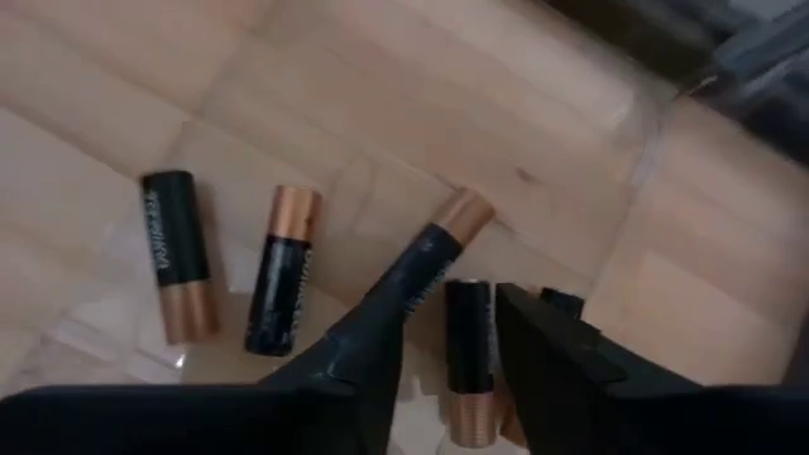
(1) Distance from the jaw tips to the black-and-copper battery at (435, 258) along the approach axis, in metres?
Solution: 0.014 m
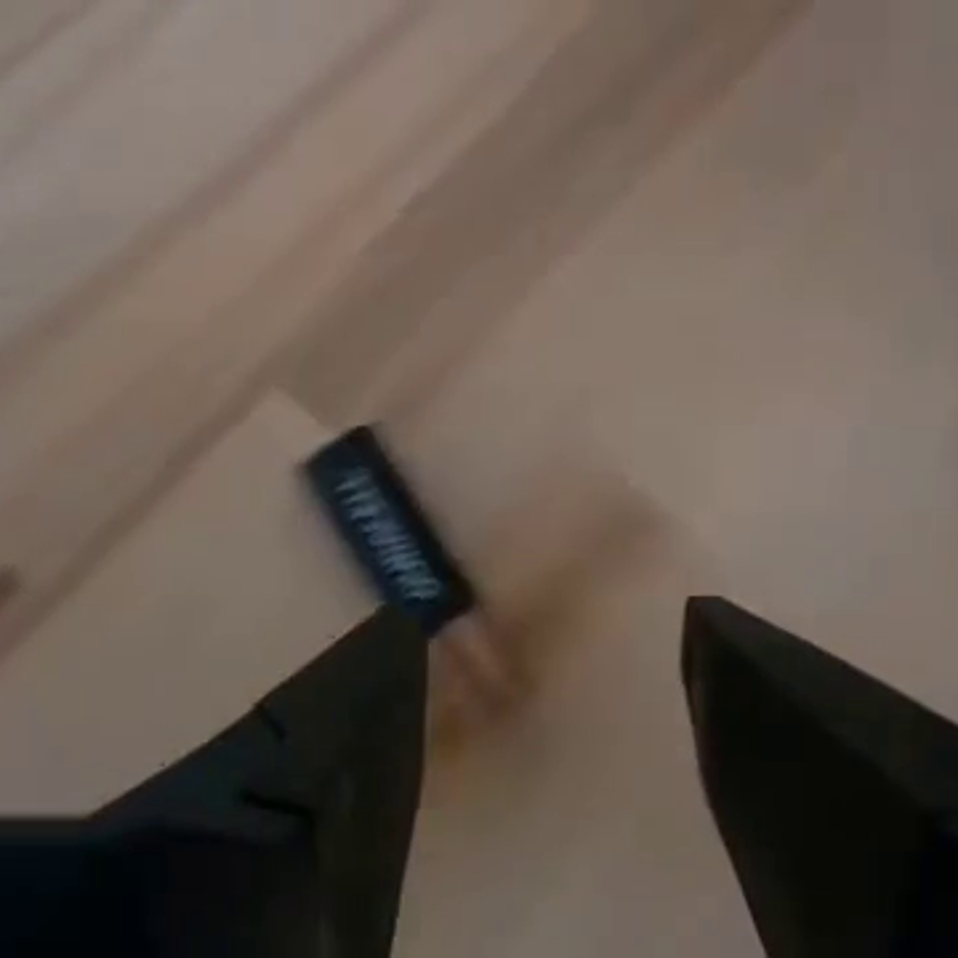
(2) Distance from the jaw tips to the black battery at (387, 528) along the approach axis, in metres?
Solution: 0.021 m
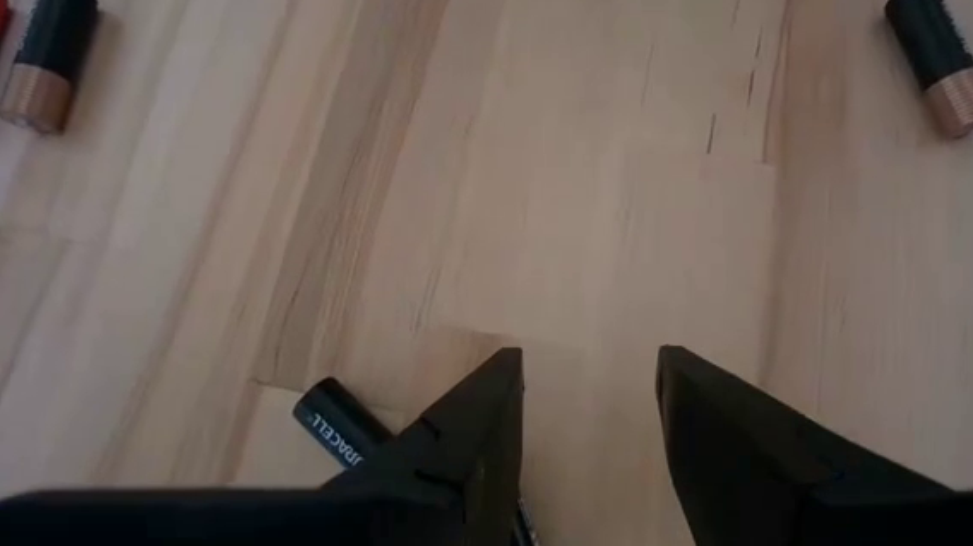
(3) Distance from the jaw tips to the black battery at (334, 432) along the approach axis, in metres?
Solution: 0.019 m
